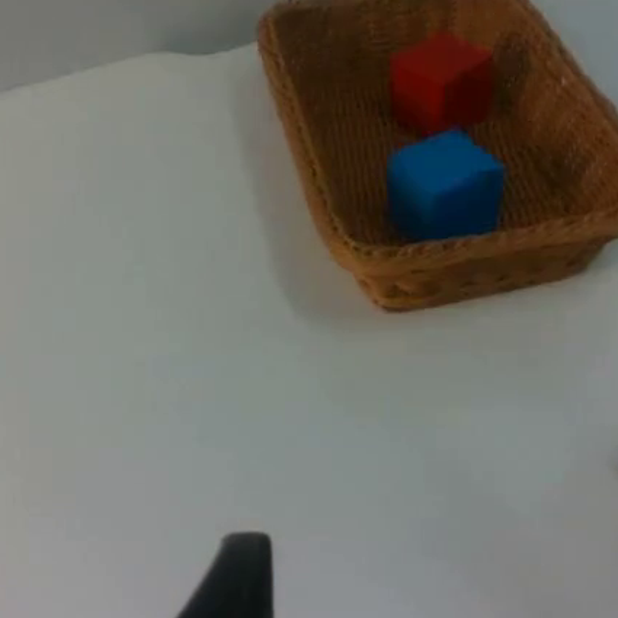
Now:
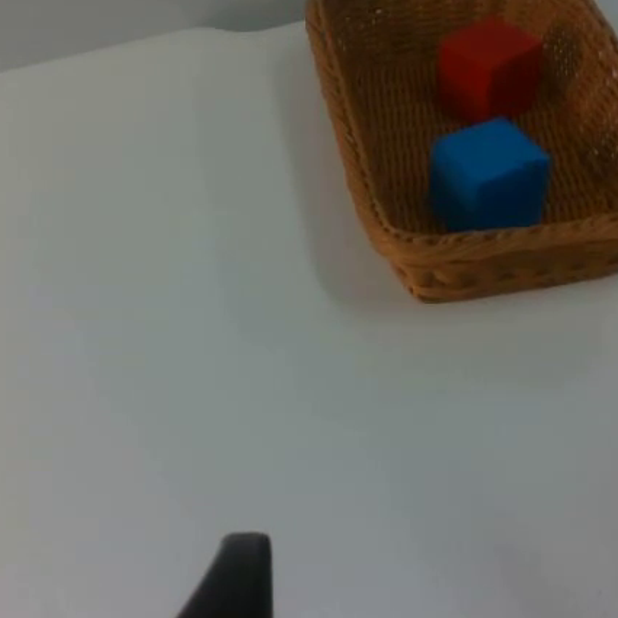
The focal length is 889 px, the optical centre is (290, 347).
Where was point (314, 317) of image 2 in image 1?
[281, 334]
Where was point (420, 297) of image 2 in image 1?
[385, 307]
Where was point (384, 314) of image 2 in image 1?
[350, 327]
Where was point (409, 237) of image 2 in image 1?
[368, 250]
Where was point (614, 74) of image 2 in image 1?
[563, 82]
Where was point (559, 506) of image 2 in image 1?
[530, 508]
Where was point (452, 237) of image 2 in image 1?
[412, 247]
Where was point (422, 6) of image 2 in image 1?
[373, 23]
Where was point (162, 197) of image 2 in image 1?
[123, 221]
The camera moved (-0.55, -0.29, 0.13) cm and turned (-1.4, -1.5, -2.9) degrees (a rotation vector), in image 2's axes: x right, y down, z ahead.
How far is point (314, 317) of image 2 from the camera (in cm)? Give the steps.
Match in image 1: (281, 334)
Lens distortion: small
With the camera's turn undone = (281, 334) rotated by (1.4, 1.5, 2.9) degrees = (305, 312)
Parallax in x = 305 - 314 = -9 px, too small to triangulate
Depth ≈ 52.8 cm
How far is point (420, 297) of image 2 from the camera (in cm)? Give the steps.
Match in image 1: (385, 307)
Lens distortion: small
With the camera's turn undone = (385, 307) rotated by (1.4, 1.5, 2.9) degrees = (411, 291)
Parallax in x = 411 - 420 = -9 px, too small to triangulate
Depth ≈ 52.5 cm
